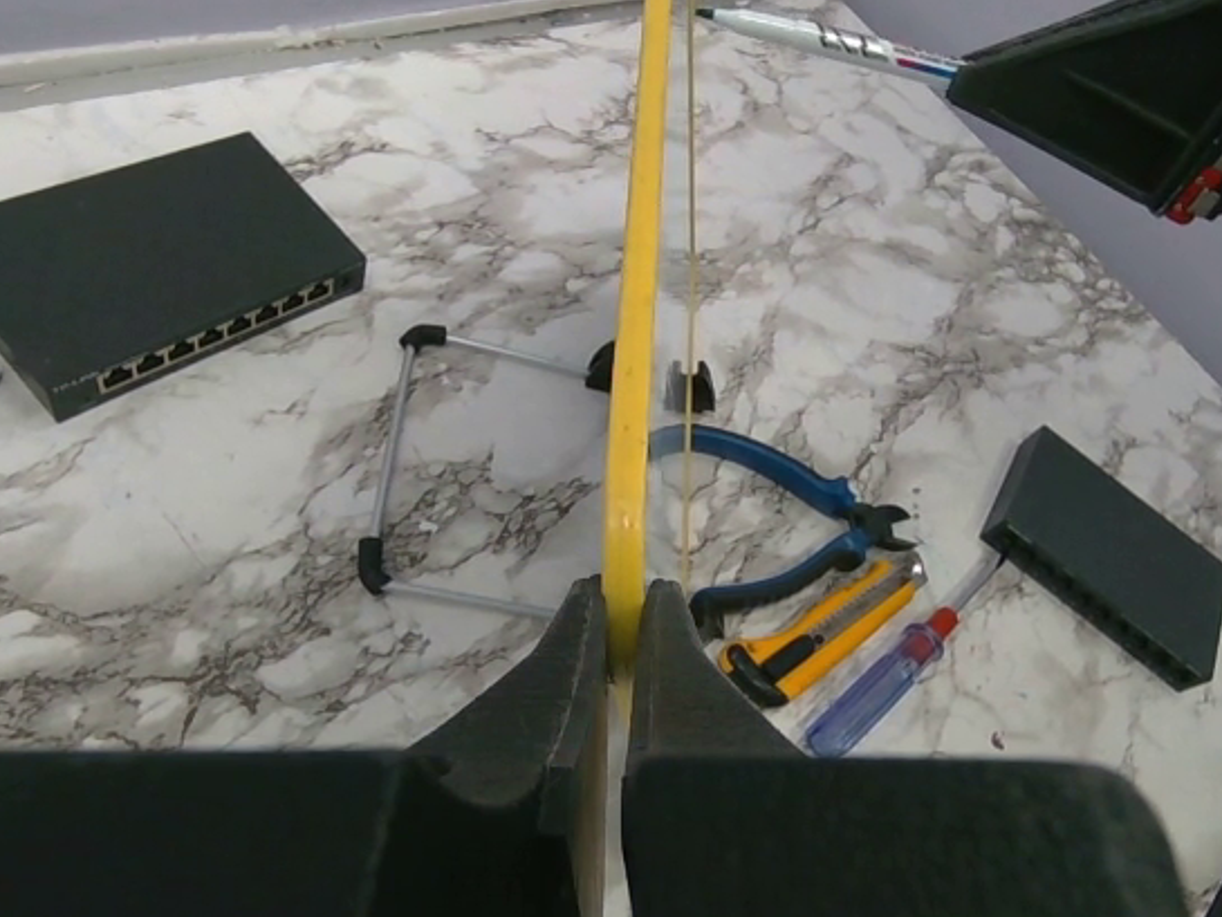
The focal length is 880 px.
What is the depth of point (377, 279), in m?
0.475
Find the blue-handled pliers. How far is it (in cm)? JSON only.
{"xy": [830, 496], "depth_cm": 49.6}
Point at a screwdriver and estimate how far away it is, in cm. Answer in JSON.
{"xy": [871, 698], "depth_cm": 44.3}
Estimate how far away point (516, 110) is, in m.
0.585
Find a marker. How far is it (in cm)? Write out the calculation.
Location: (810, 36)
Edge pixels: (699, 9), (953, 76)
Apparent span = sqrt((953 - 699)**2 + (76 - 9)**2) = 263 px
Physical span ~ 9.1 cm
Depth = focal length * physical span / apparent span = 880 * 9.1 / 263 = 30.4 cm
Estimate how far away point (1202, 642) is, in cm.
53.6
